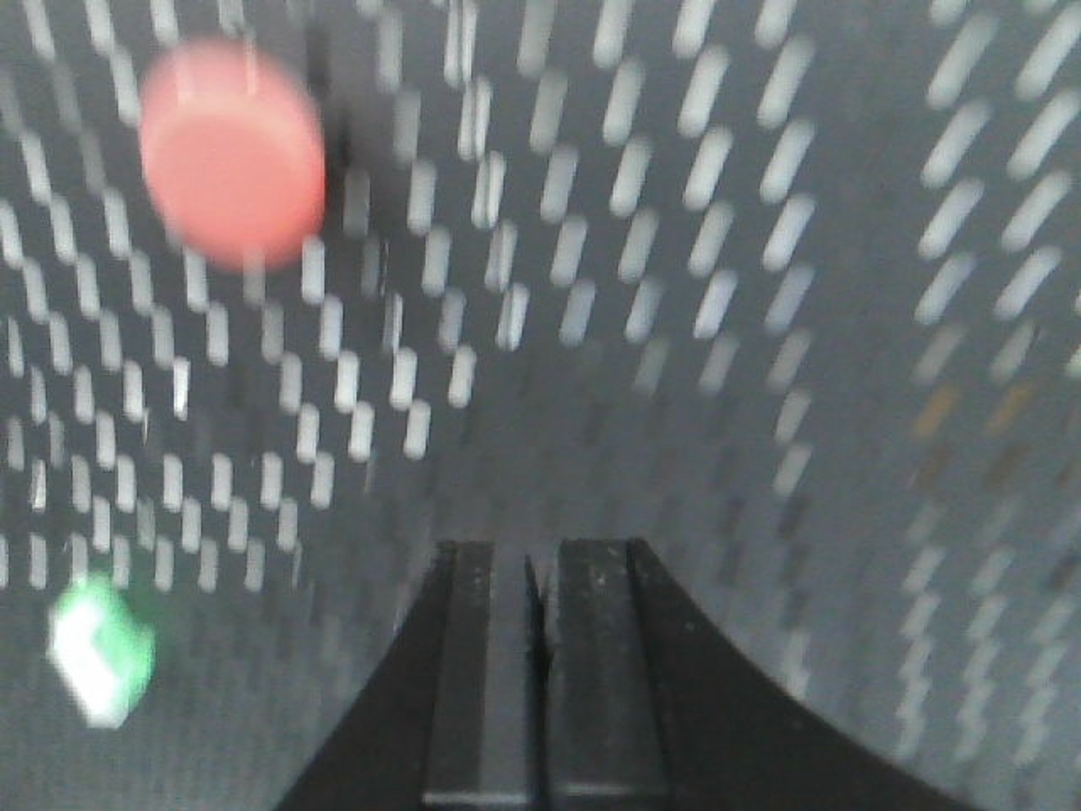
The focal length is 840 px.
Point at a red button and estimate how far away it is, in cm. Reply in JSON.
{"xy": [233, 151], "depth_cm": 17.1}
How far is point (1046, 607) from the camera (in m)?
0.209
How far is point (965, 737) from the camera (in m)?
0.236
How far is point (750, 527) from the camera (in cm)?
21.3
